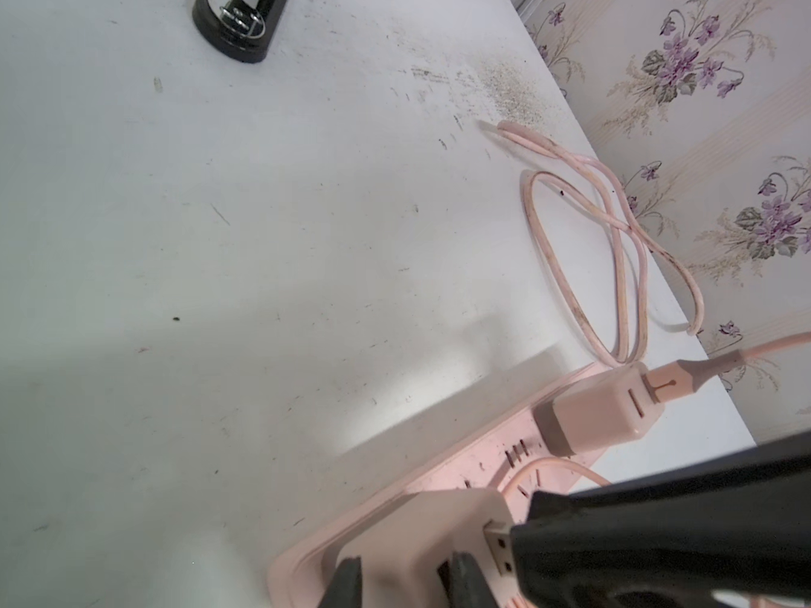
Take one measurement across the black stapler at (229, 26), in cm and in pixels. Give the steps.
Real span ≈ 4.3 cm
Edge pixels: (196, 26), (277, 26)
Span in pixels = 277 - 196 = 81 px
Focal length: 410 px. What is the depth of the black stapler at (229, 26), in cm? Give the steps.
Distance = focal length × real span / span in pixels = 410 × 4.3 / 81 = 21.8 cm
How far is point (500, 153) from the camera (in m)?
0.350
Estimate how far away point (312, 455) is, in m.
0.162
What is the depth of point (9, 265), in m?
0.127
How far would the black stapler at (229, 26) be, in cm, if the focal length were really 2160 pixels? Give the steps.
Distance = focal length × real span / span in pixels = 2160 × 4.3 / 81 = 114.7 cm
